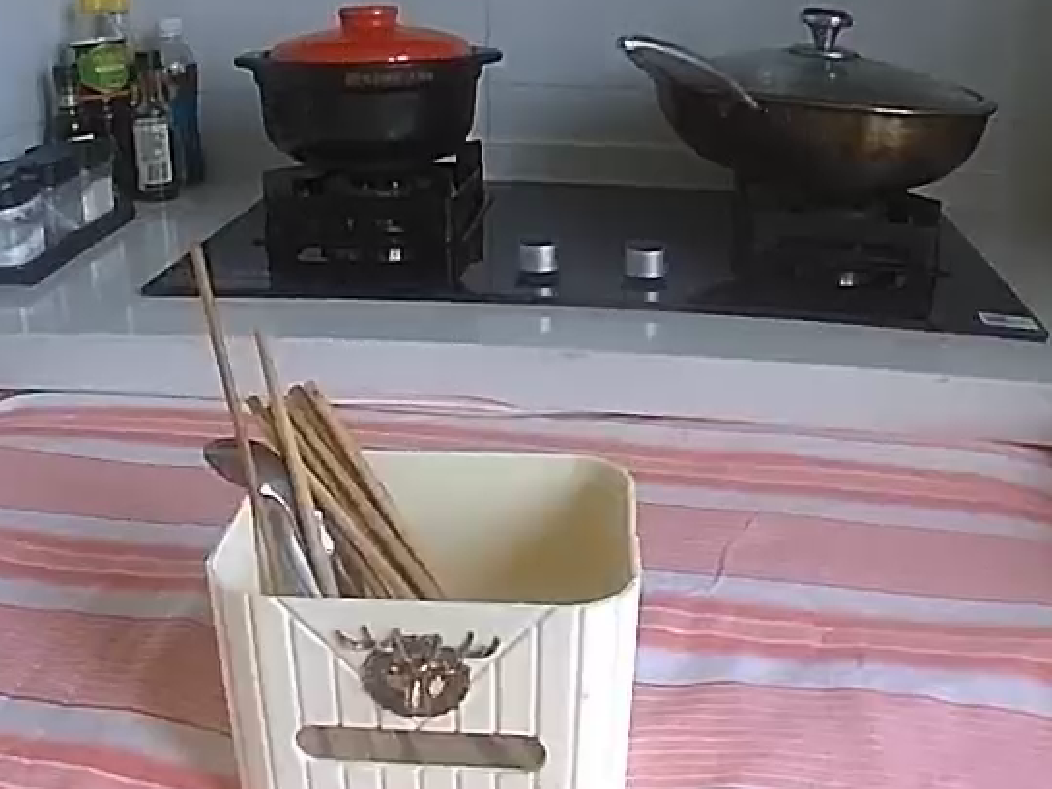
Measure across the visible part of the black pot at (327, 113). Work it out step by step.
Physical span ≈ 19.8 cm
Edge pixels: (262, 111), (475, 107)
Span in the image = √((475 - 262)² + (111 - 107)²) = 213 px
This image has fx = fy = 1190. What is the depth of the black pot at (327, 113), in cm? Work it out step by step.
Depth = focal length · physical span / span in the image = 1190 · 19.8 / 213 = 110.6 cm
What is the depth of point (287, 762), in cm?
46.6
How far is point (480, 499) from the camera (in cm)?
53.5
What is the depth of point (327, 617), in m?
0.43
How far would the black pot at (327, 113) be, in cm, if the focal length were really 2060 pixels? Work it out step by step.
Depth = focal length · physical span / span in the image = 2060 · 19.8 / 213 = 191.5 cm
